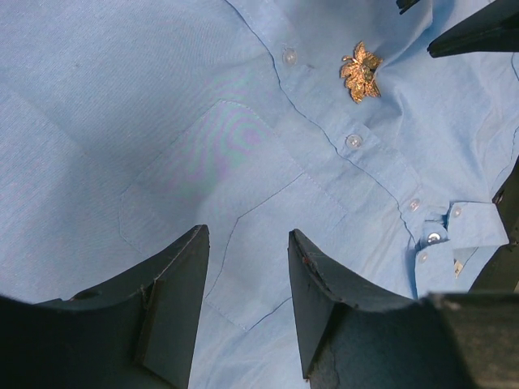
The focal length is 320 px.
In which direction, left or right, would the brooch need to slide to be horizontally centred in this wrist-camera image?
Answer: Left
Image question: is the shirt button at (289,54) up or down from the light blue shirt at (159,117)?
Answer: Up
Horizontally in the photo, is the path from the light blue shirt at (159,117) to the shirt button to the right or to the left?
Answer: Right
